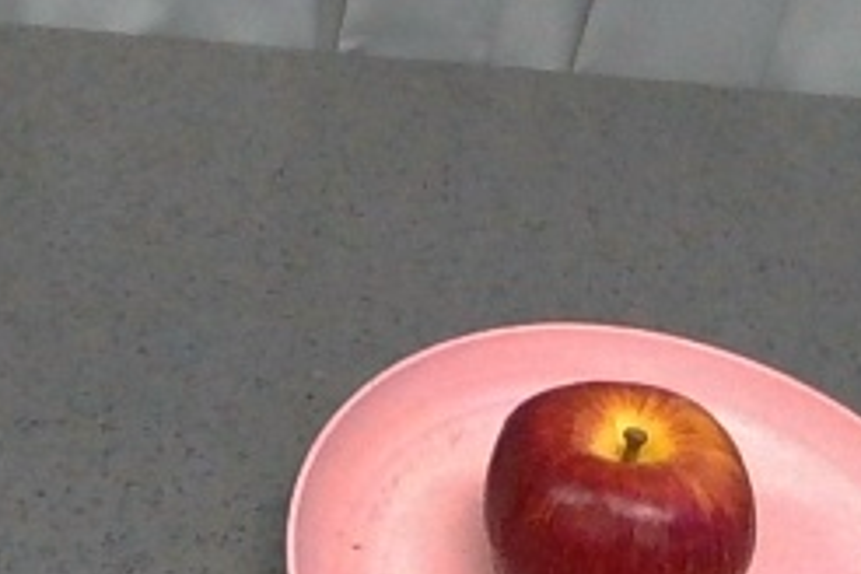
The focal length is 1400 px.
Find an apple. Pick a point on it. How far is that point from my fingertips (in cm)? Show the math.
Where the fingertips would meet: at (377, 435), depth ≈ 10.2 cm
Apple: at (624, 519), depth ≈ 38.3 cm
Ahead = object depth − fingertip depth = 38.3 − 10.2 = 28.1 cm
Right of the fingertips ≈ 9.6 cm
Down from the fingertips ≈ 7.4 cm
Total distance = √(ahead² + right² + down²) = √(28.1² + 9.6² + 7.4²) = 30.6 cm
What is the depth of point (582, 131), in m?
0.702
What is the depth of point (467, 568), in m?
0.450
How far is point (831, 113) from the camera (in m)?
0.734
